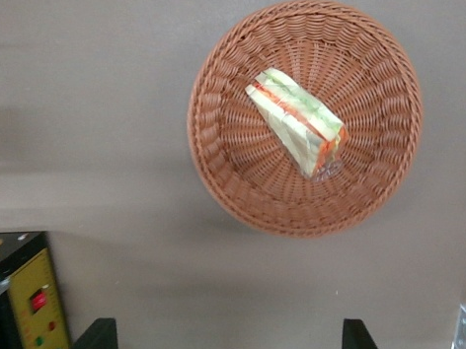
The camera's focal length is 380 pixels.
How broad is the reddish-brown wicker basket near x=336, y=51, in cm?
28.6 centimetres.

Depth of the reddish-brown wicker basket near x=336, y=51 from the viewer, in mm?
491 millimetres.

